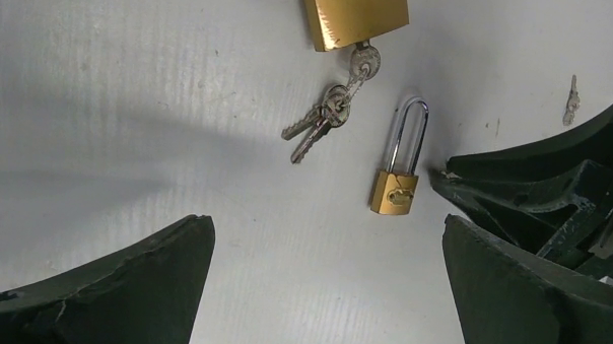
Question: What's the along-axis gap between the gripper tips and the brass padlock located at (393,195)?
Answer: 63 mm.

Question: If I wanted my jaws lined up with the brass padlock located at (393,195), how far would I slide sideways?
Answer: Right by 40 mm.

